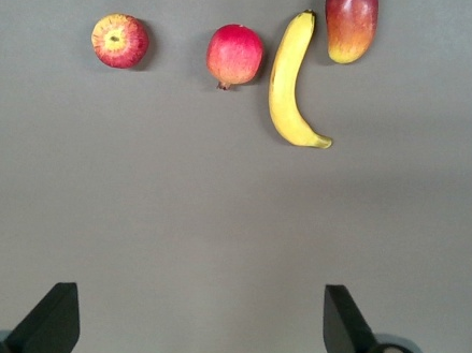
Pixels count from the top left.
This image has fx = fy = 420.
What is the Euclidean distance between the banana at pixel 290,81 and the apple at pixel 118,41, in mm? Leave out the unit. 234
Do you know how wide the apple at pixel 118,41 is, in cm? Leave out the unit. 7.4
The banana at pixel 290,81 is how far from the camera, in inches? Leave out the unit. 22.3
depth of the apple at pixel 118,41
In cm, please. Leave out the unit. 54.2
